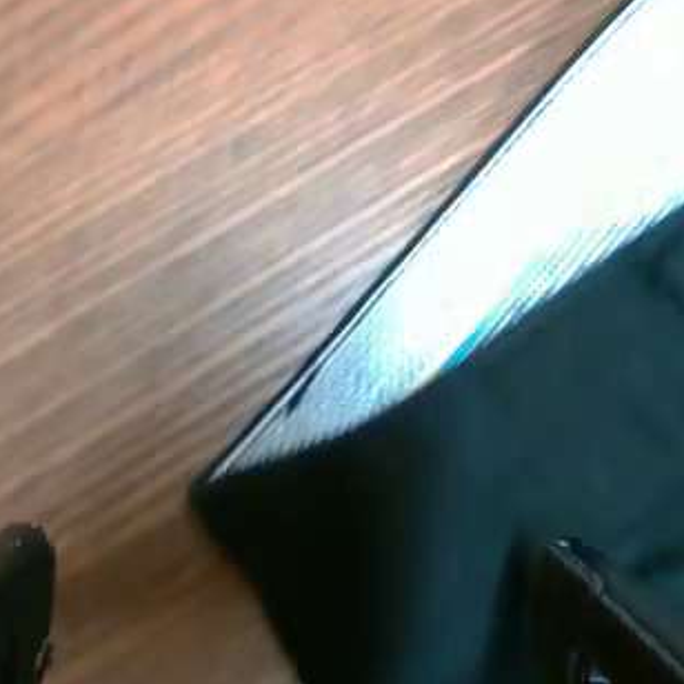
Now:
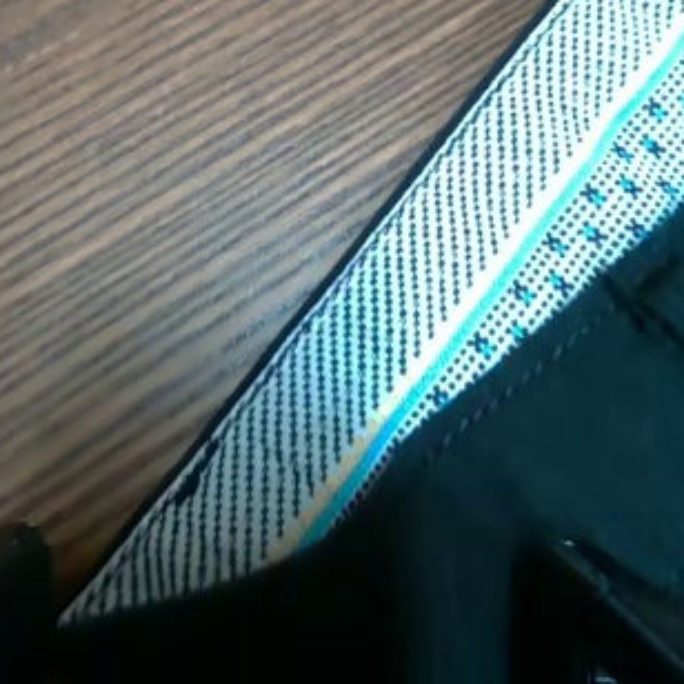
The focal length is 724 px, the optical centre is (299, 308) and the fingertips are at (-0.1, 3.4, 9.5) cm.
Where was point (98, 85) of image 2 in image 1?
[232, 100]
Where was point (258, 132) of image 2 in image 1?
[353, 140]
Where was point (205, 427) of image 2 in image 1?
[303, 364]
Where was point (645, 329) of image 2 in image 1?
[654, 291]
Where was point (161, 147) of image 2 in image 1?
[279, 150]
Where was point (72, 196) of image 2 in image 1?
[212, 185]
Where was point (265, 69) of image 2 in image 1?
[359, 91]
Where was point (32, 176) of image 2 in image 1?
[184, 169]
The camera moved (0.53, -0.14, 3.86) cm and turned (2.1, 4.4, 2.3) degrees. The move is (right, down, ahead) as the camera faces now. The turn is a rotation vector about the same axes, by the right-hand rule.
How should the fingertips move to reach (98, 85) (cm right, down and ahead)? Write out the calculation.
In image 1: (232, 100)
Lens distortion: small
Corrected for the turn = (232, 100) rotated by (-2.1, -4.4, -2.3) degrees = (169, 130)
Parallax in x = 169 - 98 = 71 px
Pixels from centre = 169 - 299 = -130 px
Depth = (focal length · move right - pixels from centre · move ahead) / parallax = (724 · 0.53 - (-130) · 3.86) / 71 = (383.72 - (-501.8)) / 71 = 885.52 / 71 = 12.5 cm
Right of the camera = (x - centre x) · depth / focal length = (98 - 299) · 12.5 / 724 = -3.5 cm
Down from the camera = (y - centre y) · depth / focal length = (85 - 308) · 12.5 / 724 = -3.9 cm
From the fingertips = (right, down, depth) - fingertips = (-3.5, -3.9, 12.5) - (-0.1, 3.4, 9.5) = (-3.4, -7.3, 3.0) cm
Between the fingers? no
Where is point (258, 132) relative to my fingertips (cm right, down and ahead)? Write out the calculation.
In image 1: (353, 140)
Lens distortion: small
Corrected for the turn = (353, 140) rotated by (-2.1, -4.4, -2.3) degrees = (291, 167)
Parallax in y = 167 - 132 = 35 px
Pixels from centre = 167 - 308 = -141 px
Depth = (focal length · move down - pixels from centre · move ahead) / parallax = (724 · (-0.14) - (-141) · 3.86) / 35 = (-101.36 - (-544.26)) / 35 = 442.9 / 35 = 12.7 cm
Right of the camera = (x - centre x) · depth / focal length = (258 - 299) · 12.7 / 724 = -0.7 cm
Down from the camera = (y - centre y) · depth / focal length = (132 - 308) · 12.7 / 724 = -3.1 cm
From the fingertips = (right, down, depth) - fingertips = (-0.7, -3.1, 12.7) - (-0.1, 3.4, 9.5) = (-0.6, -6.5, 3.2) cm
Between the fingers? no
